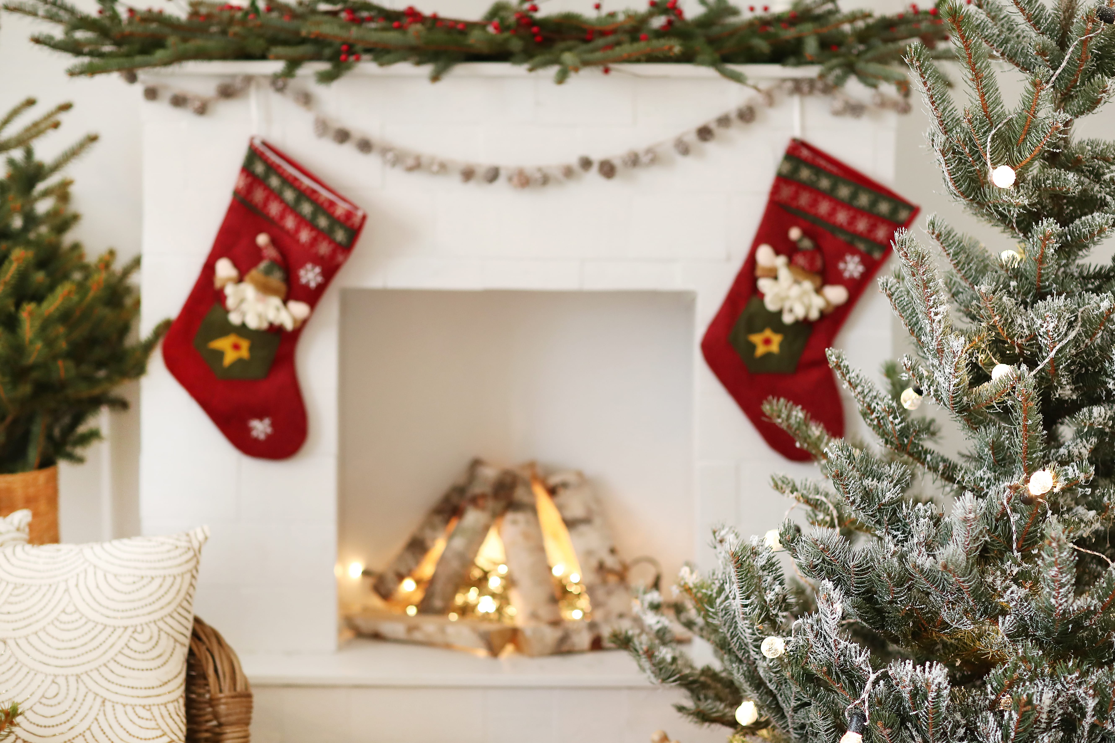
From where this photo was taken, how far away is the red christmas stocking at (261,301)?
(1) 80 cm (2) 297 cm (3) 154 cm
(3)
Report the depth value at the fireplace opening.
(1) 544 cm (2) 184 cm (3) 107 cm (4) 316 cm
(2)
The felt ball garland at (522,171) from the red christmas stocking at (261,301), distance?
(1) 25 cm (2) 40 cm
(2)
